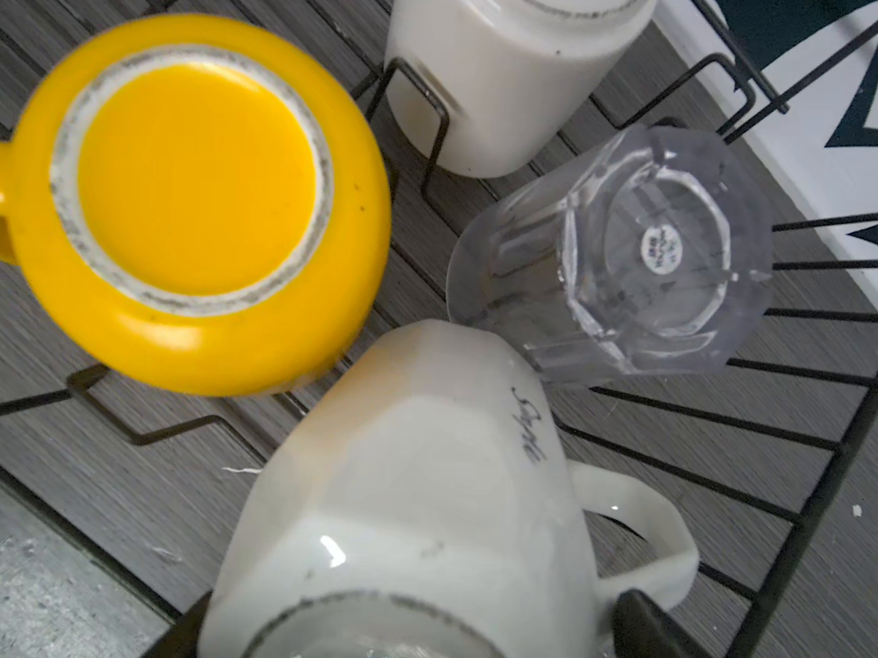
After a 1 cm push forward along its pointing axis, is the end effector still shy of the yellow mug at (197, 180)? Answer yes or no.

yes

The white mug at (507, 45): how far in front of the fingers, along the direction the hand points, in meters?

0.091 m

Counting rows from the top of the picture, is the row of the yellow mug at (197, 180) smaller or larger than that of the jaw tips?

smaller

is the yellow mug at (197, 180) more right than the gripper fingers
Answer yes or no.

no

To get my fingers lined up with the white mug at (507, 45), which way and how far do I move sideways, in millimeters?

right by 21 mm

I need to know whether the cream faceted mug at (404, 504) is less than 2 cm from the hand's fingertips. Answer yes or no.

no

